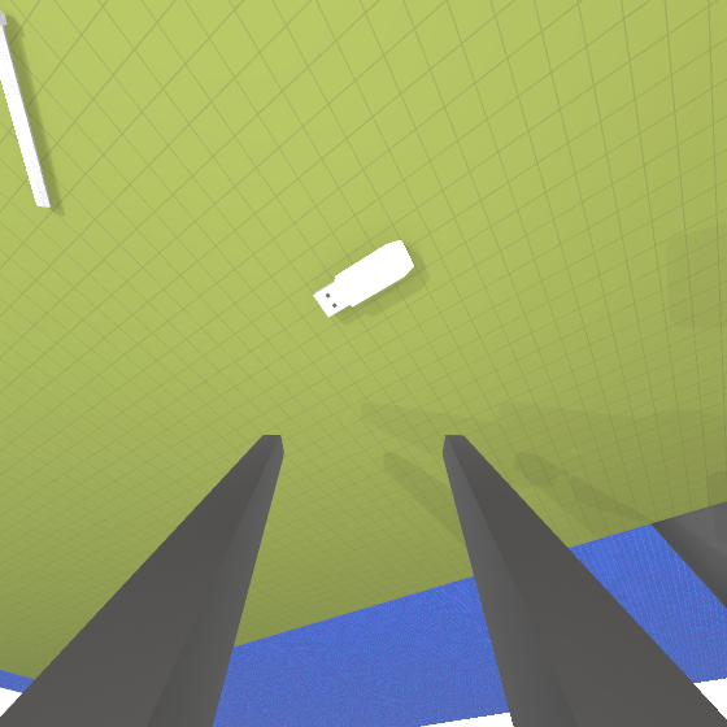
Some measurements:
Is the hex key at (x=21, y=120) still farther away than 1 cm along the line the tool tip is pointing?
Yes
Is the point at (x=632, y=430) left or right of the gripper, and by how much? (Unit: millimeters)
Right 163 mm
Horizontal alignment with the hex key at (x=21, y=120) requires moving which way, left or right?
Left
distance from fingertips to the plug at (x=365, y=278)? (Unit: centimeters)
7.1 cm
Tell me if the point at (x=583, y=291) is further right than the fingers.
Yes
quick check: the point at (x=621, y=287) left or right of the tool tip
Right
